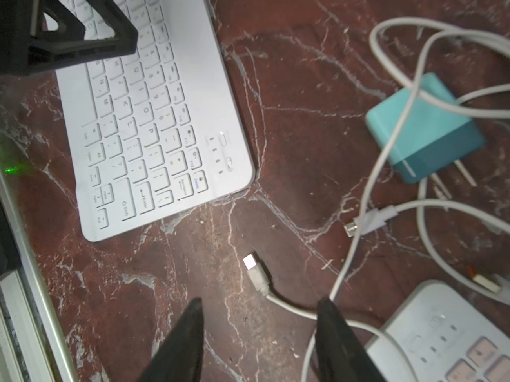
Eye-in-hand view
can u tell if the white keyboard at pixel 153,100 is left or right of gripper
left
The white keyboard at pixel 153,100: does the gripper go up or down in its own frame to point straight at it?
up
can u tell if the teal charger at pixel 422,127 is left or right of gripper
right
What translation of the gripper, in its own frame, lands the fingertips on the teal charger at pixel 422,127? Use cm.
8.6 to the right; 4.0 up; 7.1 forward
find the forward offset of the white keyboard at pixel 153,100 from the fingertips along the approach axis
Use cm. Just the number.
14.3
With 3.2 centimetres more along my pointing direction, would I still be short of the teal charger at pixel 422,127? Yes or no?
Yes.
